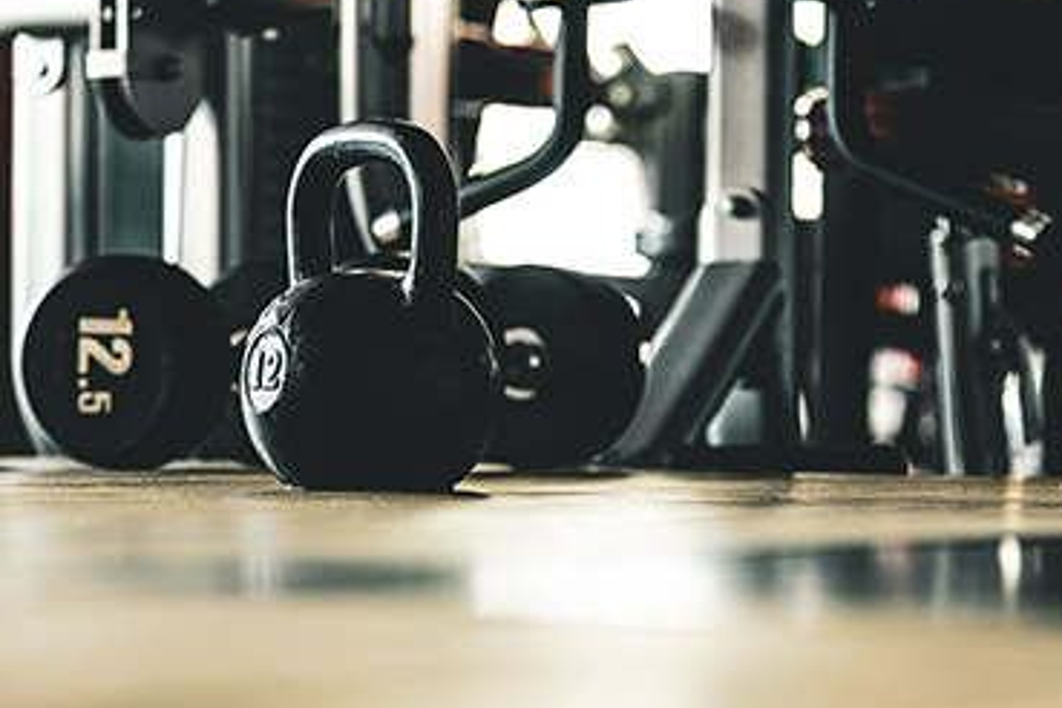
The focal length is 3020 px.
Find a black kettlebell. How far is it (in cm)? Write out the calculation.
Location: (372, 338)
Endpoints: (369, 487), (375, 122)
Size in pixels = sqrt((375 - 369)^2 + (487 - 122)^2) = 365 px
True size ≈ 24.1 cm
Depth = focal length * true size / size in pixels = 3020 * 24.1 / 365 = 199.4 cm
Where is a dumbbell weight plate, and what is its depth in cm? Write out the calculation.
Location: (125, 364)
Endpoints: (107, 464), (142, 257)
Size in pixels = sqrt((142 - 107)^2 + (464 - 257)^2) = 210 px
True size ≈ 17.4 cm
Depth = focal length * true size / size in pixels = 3020 * 17.4 / 210 = 250.2 cm
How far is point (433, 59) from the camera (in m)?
3.058
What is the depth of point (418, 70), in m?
3.028
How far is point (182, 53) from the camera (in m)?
3.000
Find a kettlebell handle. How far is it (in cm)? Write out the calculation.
Location: (421, 197)
Endpoints: (297, 162), (456, 246)
Size in pixels = sqrt((456 - 297)^2 + (246 - 162)^2) = 180 px
True size ≈ 11.9 cm
Depth = focal length * true size / size in pixels = 3020 * 11.9 / 180 = 199.7 cm
